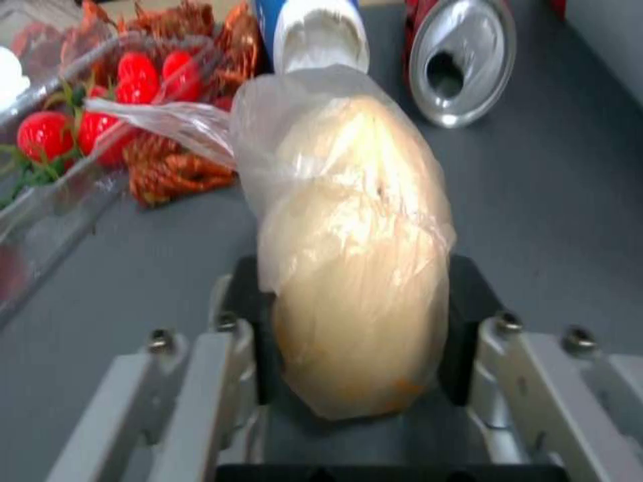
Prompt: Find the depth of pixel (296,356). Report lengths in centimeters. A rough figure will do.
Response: 9 cm, roughly.

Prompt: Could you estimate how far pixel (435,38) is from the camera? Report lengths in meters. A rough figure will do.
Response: Maybe 0.17 m.

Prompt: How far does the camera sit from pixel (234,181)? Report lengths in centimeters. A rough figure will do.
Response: The camera is 18 cm from pixel (234,181).

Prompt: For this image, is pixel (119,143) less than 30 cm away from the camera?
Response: yes

